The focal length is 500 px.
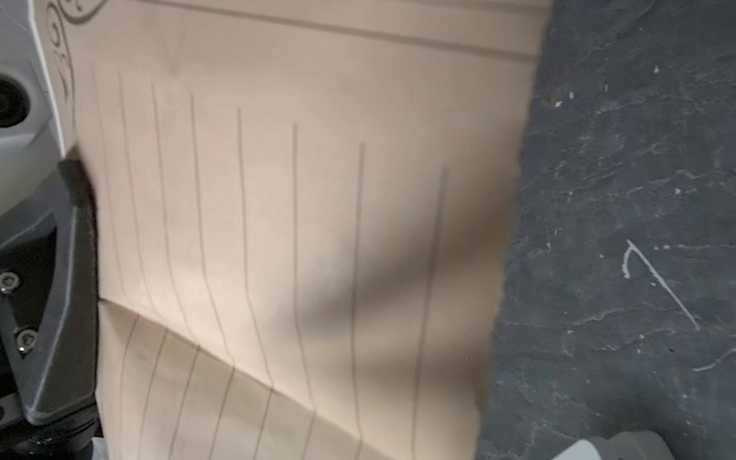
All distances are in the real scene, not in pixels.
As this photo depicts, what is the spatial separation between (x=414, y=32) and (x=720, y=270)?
0.332m

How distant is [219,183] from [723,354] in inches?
13.24

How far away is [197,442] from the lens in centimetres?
11.4

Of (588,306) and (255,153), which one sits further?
(588,306)

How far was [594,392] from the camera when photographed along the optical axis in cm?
40.4

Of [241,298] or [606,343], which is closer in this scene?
[241,298]

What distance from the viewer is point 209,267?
0.104m

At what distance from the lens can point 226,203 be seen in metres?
0.094

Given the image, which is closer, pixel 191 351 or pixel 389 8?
pixel 389 8

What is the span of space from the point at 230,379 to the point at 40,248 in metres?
0.091

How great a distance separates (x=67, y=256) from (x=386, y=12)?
4.31 inches

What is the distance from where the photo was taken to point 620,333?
1.264ft

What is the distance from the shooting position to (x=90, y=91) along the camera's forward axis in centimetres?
11.1

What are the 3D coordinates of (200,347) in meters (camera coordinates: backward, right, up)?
(-0.118, -0.042, -0.027)

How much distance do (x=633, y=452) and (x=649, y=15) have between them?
10.70 inches

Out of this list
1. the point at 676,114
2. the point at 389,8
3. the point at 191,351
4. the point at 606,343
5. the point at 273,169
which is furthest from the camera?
the point at 606,343

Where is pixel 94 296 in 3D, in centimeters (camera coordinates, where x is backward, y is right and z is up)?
(-13.4, -7.9, -1.8)

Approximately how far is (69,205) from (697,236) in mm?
353

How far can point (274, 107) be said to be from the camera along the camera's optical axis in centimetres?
7.9

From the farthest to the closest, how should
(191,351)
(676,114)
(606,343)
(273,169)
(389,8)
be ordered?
(606,343) → (676,114) → (191,351) → (273,169) → (389,8)

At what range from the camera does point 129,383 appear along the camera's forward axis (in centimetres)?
12.7

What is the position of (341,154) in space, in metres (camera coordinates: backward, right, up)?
(-0.075, -0.005, 0.011)

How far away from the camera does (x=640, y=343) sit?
1.215 feet
